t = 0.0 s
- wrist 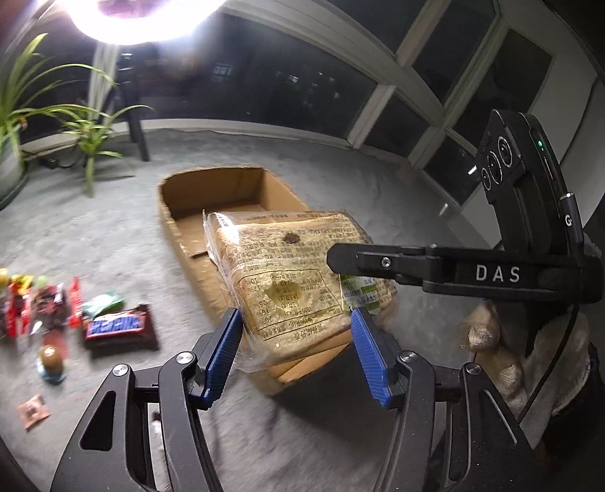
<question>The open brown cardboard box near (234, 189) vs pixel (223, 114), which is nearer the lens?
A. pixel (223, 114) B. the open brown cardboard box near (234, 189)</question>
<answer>B. the open brown cardboard box near (234, 189)</answer>
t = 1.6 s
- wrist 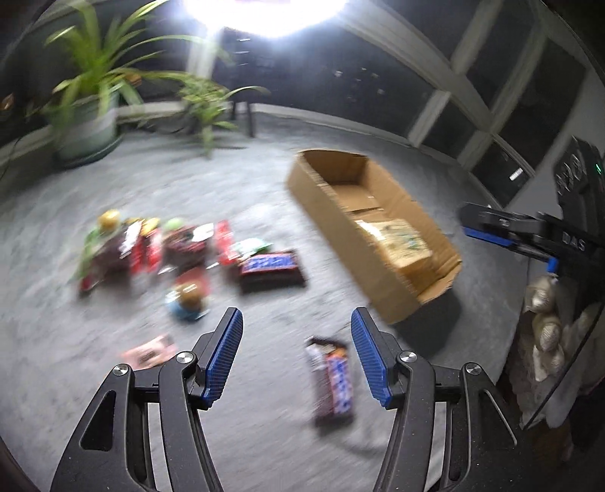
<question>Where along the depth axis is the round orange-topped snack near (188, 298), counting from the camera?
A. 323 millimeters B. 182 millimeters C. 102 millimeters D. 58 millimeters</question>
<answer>B. 182 millimeters</answer>
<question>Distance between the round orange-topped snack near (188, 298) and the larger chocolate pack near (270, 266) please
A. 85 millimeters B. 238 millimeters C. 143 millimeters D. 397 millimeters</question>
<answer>A. 85 millimeters</answer>
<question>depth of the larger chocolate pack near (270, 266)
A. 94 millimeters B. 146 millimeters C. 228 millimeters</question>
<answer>C. 228 millimeters</answer>
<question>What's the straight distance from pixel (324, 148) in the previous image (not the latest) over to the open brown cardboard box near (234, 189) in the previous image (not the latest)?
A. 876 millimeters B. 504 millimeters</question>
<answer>B. 504 millimeters</answer>
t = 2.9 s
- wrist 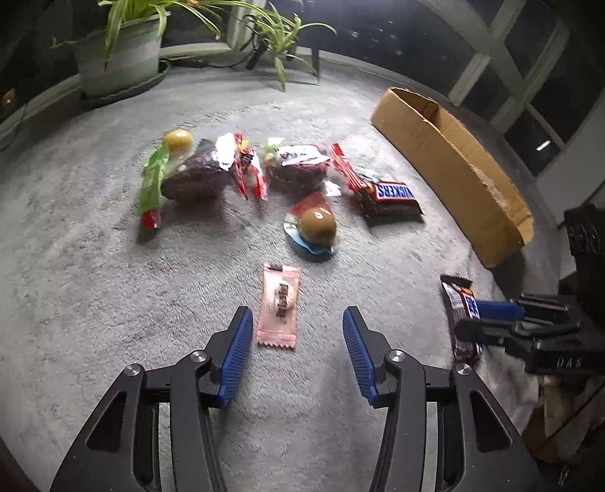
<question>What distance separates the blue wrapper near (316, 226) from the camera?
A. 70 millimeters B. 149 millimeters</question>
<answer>B. 149 millimeters</answer>
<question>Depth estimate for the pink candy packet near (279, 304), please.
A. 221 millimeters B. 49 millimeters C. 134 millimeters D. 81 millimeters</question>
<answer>C. 134 millimeters</answer>
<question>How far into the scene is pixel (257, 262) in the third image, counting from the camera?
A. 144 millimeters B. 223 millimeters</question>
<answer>A. 144 millimeters</answer>
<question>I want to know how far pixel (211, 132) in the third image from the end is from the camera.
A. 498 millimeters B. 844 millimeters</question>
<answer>A. 498 millimeters</answer>
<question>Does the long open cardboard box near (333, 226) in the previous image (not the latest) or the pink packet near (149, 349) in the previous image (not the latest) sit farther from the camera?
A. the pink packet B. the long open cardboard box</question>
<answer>B. the long open cardboard box</answer>
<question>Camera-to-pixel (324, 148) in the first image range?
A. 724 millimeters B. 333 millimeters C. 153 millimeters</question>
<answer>A. 724 millimeters</answer>
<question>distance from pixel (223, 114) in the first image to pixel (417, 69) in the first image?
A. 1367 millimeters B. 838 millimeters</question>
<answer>B. 838 millimeters</answer>
